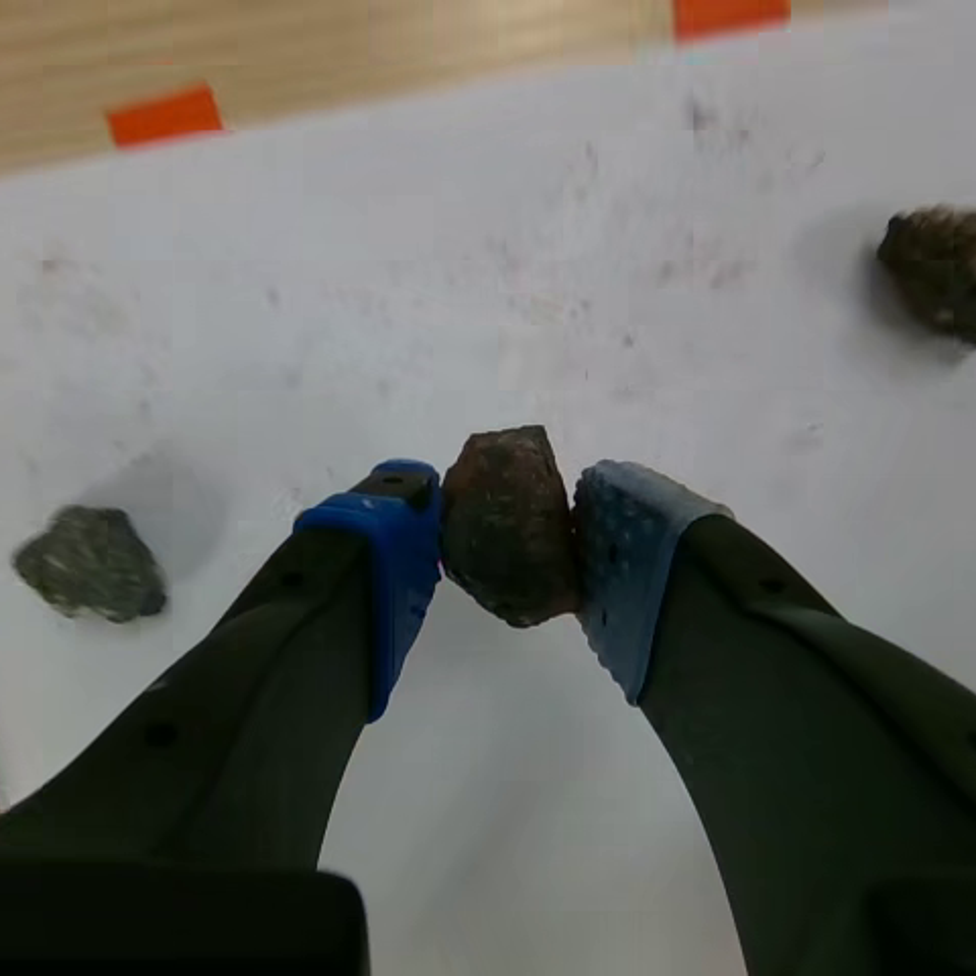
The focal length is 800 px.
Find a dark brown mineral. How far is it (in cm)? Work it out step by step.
Location: (960, 271)
Edges: (953, 339), (961, 211)
Apparent span = √((961 - 953)² + (339 - 211)²) = 128 px
Real span ≈ 2.2 cm
Distance from the camera = focal length × real span / apparent span = 800 × 2.2 / 128 = 13.8 cm
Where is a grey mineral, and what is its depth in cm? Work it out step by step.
Location: (90, 564)
Edges: (49, 519), (141, 617)
Apparent span = √((141 - 49)² + (617 - 519)²) = 134 px
Real span ≈ 2.4 cm
Distance from the camera = focal length × real span / apparent span = 800 × 2.4 / 134 = 14.3 cm
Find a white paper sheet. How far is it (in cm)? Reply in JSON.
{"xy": [395, 267], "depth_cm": 14.9}
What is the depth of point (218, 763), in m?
0.074
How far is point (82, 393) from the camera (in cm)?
15.4
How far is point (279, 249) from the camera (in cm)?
14.8
